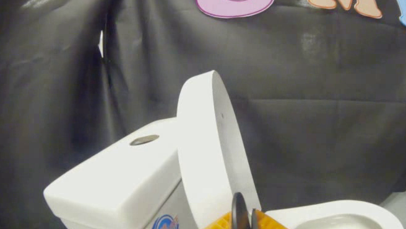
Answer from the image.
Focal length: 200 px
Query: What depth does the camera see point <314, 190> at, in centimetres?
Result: about 67.8 centimetres
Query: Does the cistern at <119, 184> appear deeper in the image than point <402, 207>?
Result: no
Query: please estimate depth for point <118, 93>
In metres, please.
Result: about 0.559 metres
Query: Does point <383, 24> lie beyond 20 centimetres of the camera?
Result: yes
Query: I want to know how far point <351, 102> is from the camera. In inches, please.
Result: about 23.3 inches
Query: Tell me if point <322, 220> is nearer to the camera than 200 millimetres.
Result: no
